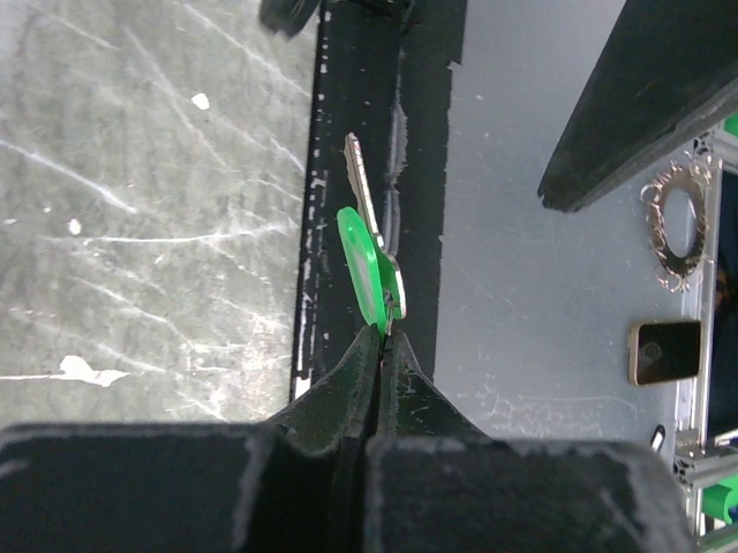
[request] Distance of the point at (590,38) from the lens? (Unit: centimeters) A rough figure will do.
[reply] Around 50 centimeters
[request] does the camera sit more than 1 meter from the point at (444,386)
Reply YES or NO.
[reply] NO
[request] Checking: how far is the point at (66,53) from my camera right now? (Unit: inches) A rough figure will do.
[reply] Around 11 inches
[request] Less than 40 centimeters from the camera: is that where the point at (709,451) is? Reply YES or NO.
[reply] NO
